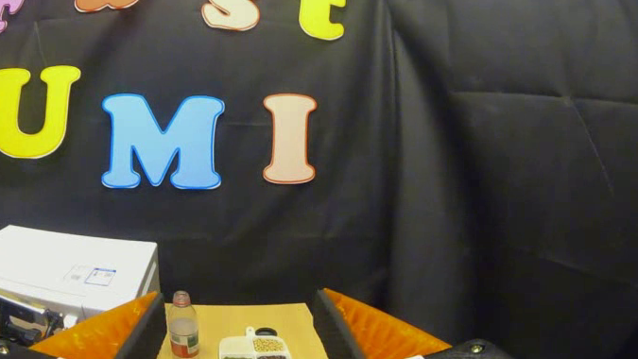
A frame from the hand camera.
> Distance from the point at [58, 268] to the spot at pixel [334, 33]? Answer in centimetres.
106.6 centimeters
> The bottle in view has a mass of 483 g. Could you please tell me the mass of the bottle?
The bottle has a mass of 483 g.
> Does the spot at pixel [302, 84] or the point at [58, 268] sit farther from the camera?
The spot at pixel [302, 84]
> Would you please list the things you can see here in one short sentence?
I can see colourful letters on a black backdrop, a white box-like object, a bottle, a white container, a light wooden surface and two orange gripper fingers.
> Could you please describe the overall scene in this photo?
A robot gripper with orange fingers is pointed at a light wooden table, with a bottle, a white container and a white box-like object nearby. Behind them hangs a black cloth backdrop decorated with large, colourful letters.
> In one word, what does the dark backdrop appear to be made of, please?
Fabric
